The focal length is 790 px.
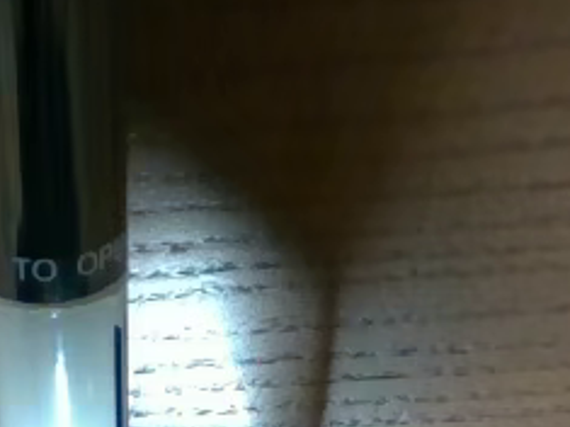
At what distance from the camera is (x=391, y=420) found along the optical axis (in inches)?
3.97

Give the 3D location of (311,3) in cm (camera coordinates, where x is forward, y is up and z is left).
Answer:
(7.5, 1.9, -0.2)

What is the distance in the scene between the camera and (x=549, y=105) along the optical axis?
85mm

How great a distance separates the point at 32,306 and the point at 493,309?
0.174 ft

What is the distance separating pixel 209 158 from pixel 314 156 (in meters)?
0.010

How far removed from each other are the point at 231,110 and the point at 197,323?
0.025m

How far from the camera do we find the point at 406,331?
95 mm

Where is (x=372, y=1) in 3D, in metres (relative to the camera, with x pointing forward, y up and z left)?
(0.076, 0.019, -0.007)

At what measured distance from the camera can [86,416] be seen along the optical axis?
75 mm

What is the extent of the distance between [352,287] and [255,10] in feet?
0.106

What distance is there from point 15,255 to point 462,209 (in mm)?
47

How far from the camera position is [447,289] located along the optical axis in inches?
3.66

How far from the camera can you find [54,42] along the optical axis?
63 mm

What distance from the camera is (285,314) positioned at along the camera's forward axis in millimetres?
90

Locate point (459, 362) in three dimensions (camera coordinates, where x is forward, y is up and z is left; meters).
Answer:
(0.098, -0.018, -0.020)

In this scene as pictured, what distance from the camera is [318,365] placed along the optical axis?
0.094 meters

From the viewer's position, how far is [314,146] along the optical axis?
0.082 meters

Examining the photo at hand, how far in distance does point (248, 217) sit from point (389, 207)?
1.5cm
